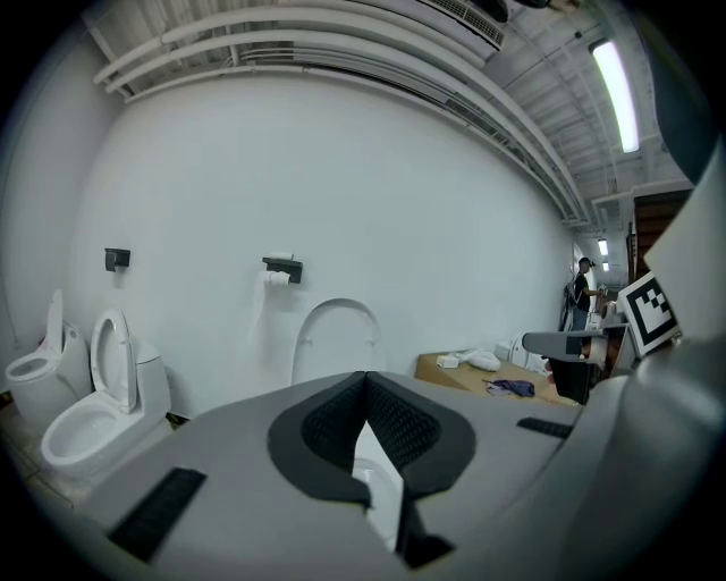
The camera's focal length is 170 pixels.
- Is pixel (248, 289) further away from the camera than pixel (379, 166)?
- No.
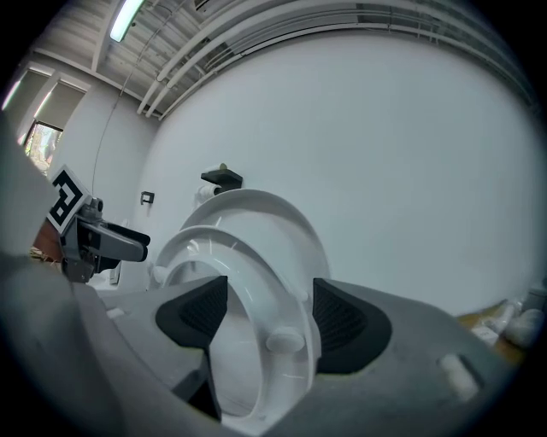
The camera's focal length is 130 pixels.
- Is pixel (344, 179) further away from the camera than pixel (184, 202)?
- No.
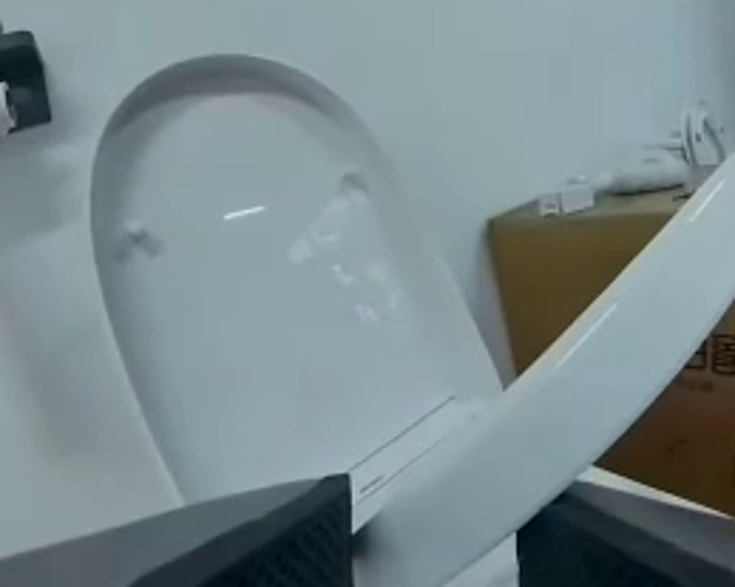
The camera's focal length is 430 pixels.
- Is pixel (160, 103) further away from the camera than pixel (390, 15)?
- No.
